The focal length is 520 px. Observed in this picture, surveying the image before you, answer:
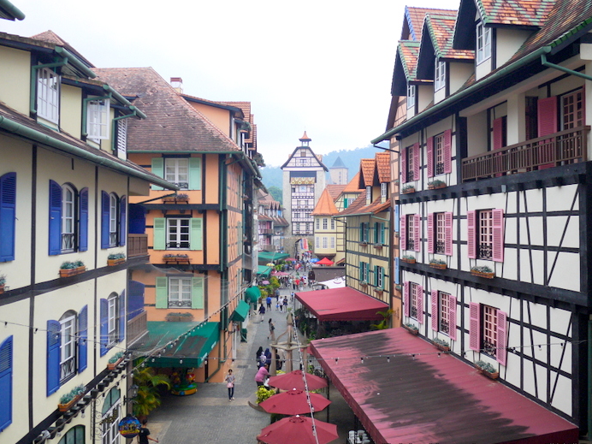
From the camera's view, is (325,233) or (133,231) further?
(325,233)

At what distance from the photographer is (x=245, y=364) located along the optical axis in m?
27.3

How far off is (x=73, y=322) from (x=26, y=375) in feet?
7.94

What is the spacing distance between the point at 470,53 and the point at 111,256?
1167 centimetres

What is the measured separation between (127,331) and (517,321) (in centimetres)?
1062

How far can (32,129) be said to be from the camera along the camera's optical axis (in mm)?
7730

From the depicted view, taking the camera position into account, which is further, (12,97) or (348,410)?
(348,410)

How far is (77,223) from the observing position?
39.2 feet

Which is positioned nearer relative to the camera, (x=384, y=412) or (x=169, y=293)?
(x=384, y=412)

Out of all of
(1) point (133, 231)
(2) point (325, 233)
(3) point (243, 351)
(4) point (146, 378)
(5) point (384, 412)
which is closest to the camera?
(5) point (384, 412)

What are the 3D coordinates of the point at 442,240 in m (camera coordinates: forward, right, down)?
(16.35, 4.63, 0.59)

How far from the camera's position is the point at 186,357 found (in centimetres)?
1986

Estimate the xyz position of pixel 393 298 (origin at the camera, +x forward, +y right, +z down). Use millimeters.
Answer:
(23681, 4430, 3474)

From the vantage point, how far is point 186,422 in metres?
19.1

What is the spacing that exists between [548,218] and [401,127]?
7994 millimetres

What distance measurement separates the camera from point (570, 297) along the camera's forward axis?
9.90 metres

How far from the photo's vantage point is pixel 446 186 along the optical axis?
15.6m

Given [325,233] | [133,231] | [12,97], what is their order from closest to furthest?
[12,97], [133,231], [325,233]

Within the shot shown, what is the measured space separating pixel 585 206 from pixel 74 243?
35.1ft

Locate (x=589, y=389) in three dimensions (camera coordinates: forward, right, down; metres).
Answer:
(9.73, 5.47, 3.12)

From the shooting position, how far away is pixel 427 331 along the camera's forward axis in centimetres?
1742

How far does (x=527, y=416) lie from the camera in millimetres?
10691

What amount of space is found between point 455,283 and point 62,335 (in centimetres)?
1058
